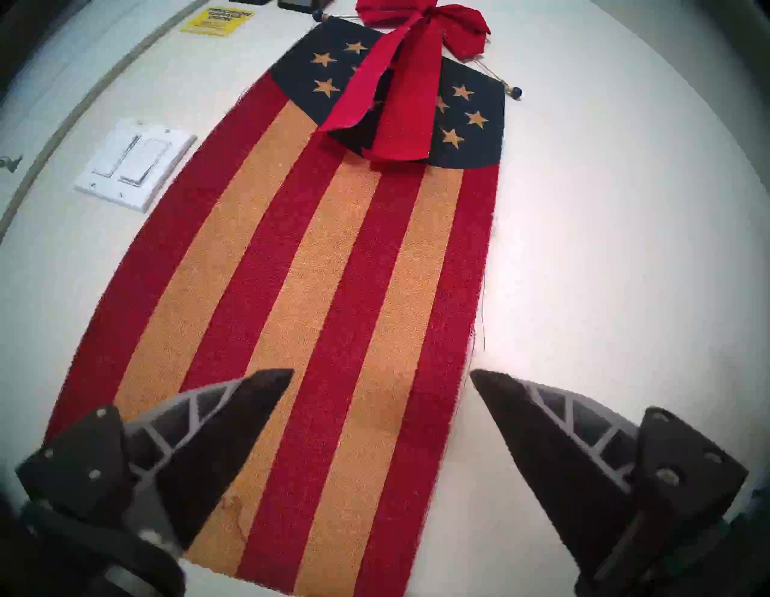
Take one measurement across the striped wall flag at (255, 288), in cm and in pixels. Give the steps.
Real size ≈ 33.5 cm
Opposite edges: (128, 250), (466, 352)
Size in pixels = √((466 - 128)² + (352 - 250)²) = 353 px
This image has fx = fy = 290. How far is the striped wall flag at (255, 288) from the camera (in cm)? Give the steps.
Distance = focal length · real size / size in pixels = 290 · 33.5 / 353 = 27.5 cm
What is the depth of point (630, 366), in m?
0.350
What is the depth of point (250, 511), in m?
0.215
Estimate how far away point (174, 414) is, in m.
0.069
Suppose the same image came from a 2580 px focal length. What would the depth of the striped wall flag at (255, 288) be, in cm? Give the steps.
Distance = focal length · real size / size in pixels = 2580 · 33.5 / 353 = 244.8 cm
